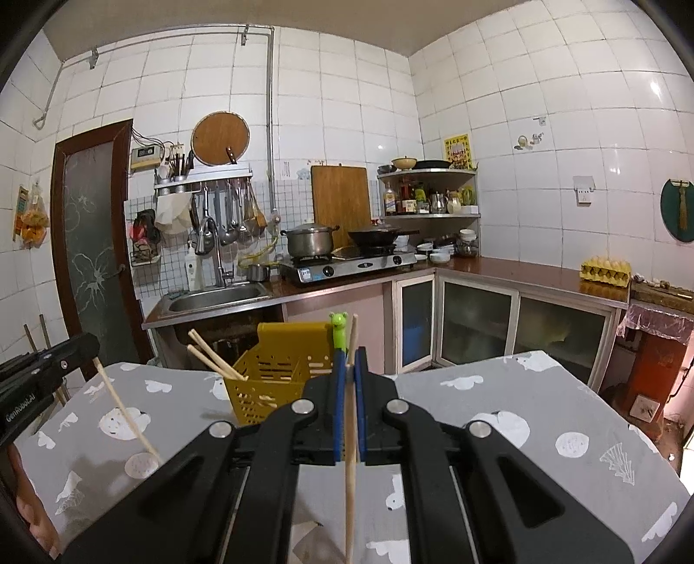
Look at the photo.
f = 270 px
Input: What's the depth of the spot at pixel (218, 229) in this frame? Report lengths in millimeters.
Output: The depth is 1371 mm.
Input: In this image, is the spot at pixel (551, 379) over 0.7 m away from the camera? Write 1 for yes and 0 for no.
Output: 0
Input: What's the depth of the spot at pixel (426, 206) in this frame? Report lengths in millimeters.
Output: I'd estimate 1827 mm.
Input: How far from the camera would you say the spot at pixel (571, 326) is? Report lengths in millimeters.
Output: 865 mm.
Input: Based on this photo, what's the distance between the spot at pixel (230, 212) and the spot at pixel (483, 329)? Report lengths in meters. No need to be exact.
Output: Around 1.59 m, point to point.
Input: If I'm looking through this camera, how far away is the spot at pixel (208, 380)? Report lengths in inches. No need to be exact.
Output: About 18 in.
